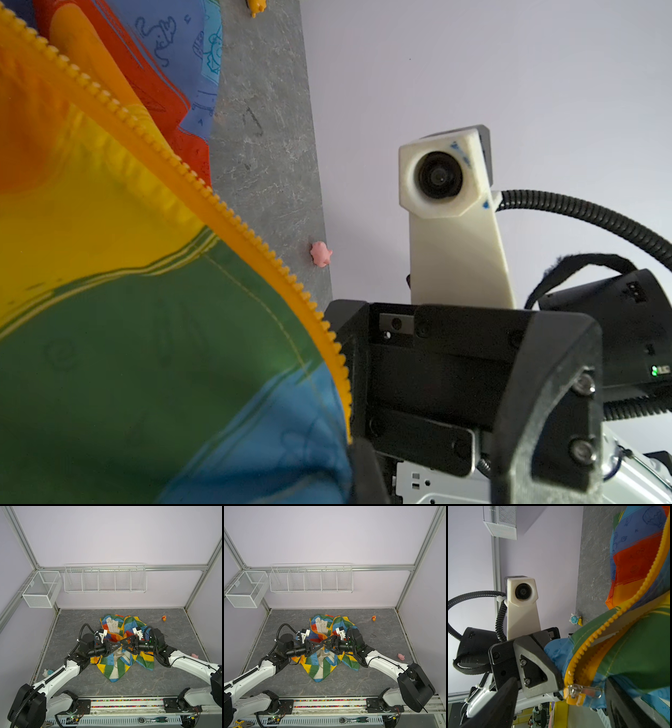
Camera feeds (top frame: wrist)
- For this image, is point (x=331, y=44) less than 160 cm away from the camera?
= yep
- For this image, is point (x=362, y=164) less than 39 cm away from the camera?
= nope
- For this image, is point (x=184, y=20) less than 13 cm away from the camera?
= nope
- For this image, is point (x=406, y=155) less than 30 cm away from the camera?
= yep
